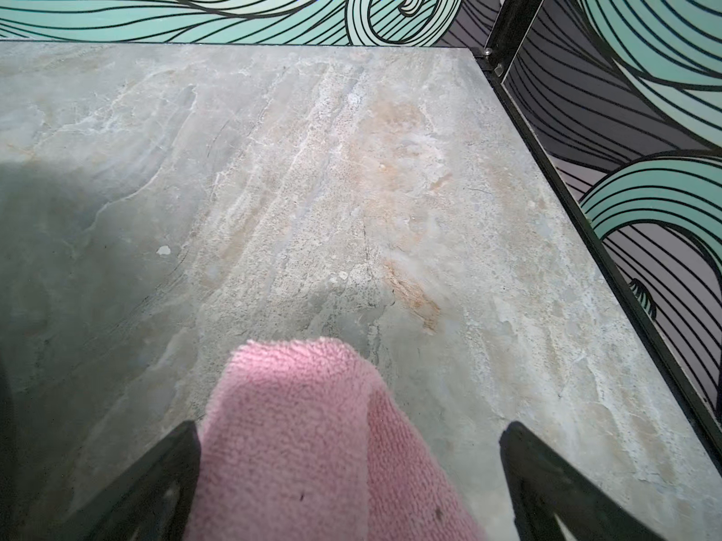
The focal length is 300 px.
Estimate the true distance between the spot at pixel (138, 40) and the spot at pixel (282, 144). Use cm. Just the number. 23.6
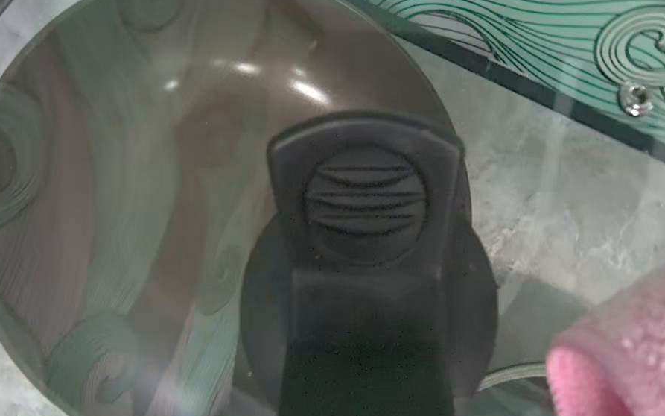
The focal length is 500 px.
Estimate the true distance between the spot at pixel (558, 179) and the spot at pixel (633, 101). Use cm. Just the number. 13.6
